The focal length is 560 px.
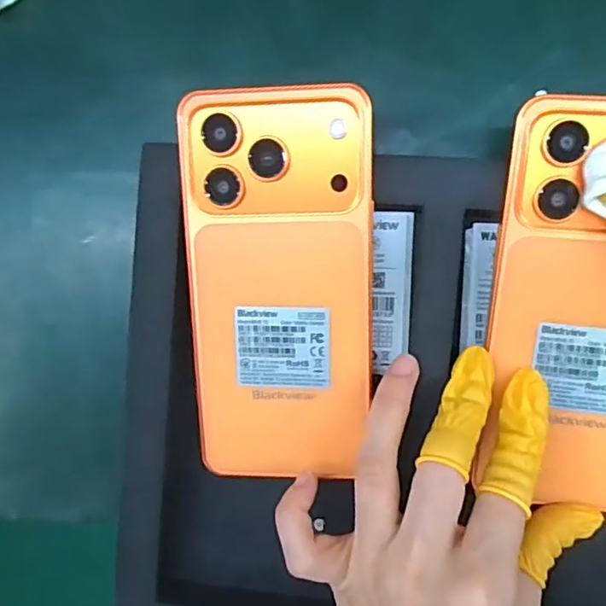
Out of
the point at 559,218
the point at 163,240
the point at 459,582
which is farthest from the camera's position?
the point at 163,240

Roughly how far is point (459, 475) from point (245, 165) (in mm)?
142

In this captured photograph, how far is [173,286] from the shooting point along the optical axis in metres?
0.240

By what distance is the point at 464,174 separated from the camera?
0.740 ft

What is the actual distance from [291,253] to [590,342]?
124 millimetres

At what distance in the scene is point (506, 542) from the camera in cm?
19.5

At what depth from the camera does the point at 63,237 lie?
0.287 m

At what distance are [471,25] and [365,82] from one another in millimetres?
53

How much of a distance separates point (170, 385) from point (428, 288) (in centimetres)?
11.8

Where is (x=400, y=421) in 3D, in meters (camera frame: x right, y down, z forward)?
(0.037, 0.045, 0.214)

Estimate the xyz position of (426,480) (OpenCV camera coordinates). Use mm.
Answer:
(44, 64, 203)

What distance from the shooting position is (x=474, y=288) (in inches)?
9.68

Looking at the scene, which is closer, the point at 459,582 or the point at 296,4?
the point at 459,582

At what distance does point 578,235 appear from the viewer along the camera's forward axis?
0.214 meters

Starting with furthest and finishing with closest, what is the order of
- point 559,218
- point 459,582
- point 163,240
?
1. point 163,240
2. point 559,218
3. point 459,582

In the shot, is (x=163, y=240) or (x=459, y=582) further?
(x=163, y=240)

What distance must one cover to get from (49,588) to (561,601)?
55.0 centimetres

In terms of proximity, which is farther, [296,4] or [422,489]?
[296,4]

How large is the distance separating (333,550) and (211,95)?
0.600 feet

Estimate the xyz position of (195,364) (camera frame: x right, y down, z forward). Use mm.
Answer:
(-47, 27, 245)

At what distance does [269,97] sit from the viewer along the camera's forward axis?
0.706 feet

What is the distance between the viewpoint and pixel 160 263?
241 millimetres

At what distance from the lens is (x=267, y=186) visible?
0.730 ft
